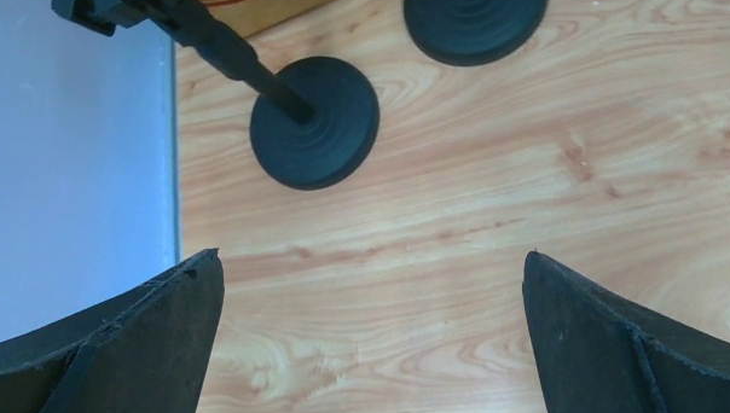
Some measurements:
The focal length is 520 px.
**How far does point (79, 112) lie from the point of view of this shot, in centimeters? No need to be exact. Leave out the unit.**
44

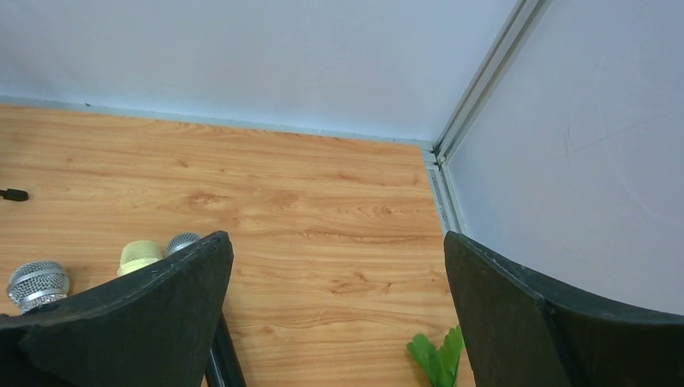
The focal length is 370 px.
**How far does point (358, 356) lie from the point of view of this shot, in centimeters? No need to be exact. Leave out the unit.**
44

